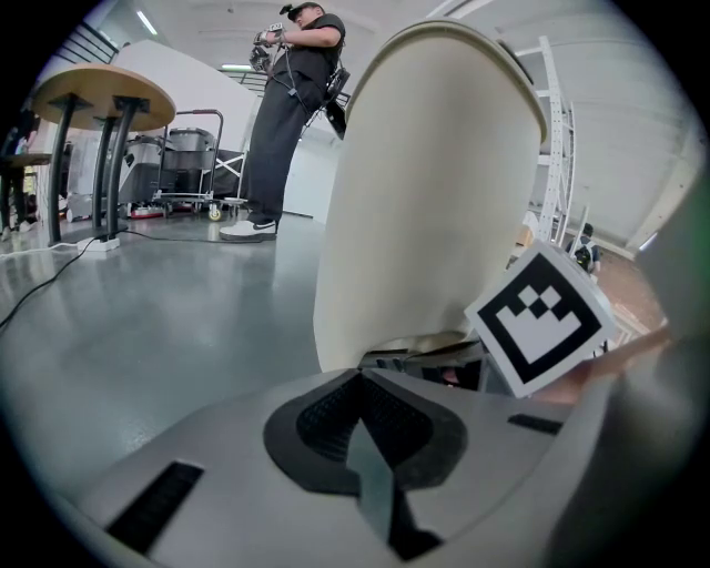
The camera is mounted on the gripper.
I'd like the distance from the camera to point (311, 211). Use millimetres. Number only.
3992
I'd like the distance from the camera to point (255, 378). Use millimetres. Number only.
175
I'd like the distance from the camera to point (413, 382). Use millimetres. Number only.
85
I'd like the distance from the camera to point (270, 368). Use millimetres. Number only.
196
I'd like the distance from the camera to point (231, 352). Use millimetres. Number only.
196
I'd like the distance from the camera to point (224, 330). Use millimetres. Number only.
227
